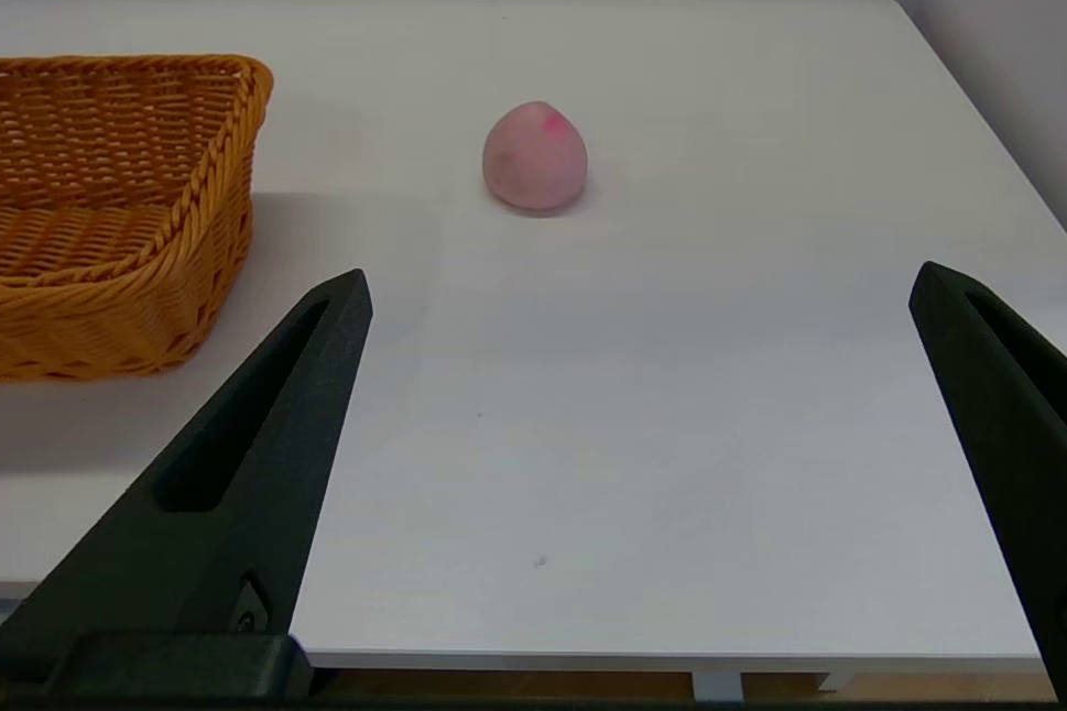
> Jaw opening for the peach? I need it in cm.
~6.0 centimetres
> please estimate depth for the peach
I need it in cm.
~39.1 centimetres
